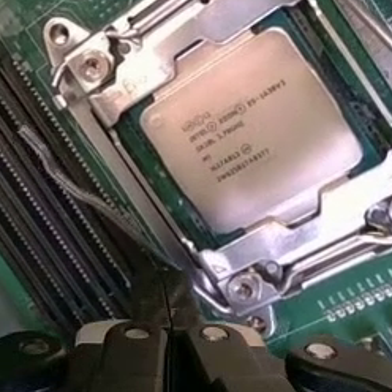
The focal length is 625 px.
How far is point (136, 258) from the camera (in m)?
0.175
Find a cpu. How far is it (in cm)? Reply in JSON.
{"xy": [250, 128], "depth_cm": 15.0}
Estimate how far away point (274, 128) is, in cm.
14.9
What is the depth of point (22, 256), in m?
0.184
